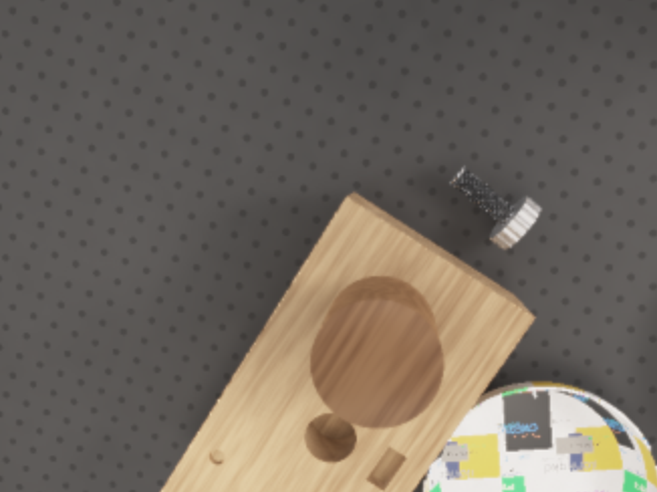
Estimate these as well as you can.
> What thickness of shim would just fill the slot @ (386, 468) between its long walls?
approximately 0.009m
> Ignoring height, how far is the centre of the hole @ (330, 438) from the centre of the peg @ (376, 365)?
approximately 0.050m
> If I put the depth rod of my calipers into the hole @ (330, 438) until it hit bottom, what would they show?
approximately 0.023m
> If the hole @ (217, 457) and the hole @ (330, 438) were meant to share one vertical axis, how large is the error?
approximately 0.048m
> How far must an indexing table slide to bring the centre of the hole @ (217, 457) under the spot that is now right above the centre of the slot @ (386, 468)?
approximately 0.070m
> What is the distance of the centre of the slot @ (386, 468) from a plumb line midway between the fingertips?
approximately 0.034m
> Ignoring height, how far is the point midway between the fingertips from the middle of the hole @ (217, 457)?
approximately 0.065m
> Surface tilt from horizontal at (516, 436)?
approximately 0°
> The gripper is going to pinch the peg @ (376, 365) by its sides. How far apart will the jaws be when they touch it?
approximately 0.043m
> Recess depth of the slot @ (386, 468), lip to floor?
approximately 0.007m
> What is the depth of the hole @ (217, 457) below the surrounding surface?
approximately 0.003m
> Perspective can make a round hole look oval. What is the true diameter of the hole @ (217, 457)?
approximately 0.007m
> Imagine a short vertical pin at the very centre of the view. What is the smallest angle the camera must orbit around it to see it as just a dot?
approximately 9°
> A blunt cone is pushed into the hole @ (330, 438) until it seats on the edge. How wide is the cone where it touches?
approximately 0.021m
